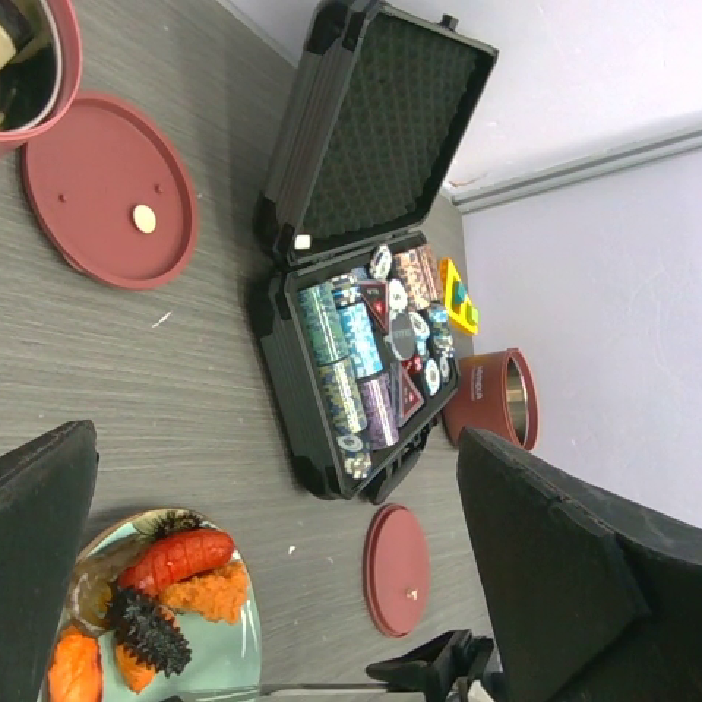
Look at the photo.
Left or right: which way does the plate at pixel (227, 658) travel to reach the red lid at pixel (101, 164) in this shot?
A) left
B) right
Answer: A)
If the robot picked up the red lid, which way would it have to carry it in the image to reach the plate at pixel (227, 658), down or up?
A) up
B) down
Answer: B)
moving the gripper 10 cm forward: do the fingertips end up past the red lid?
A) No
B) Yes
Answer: A)
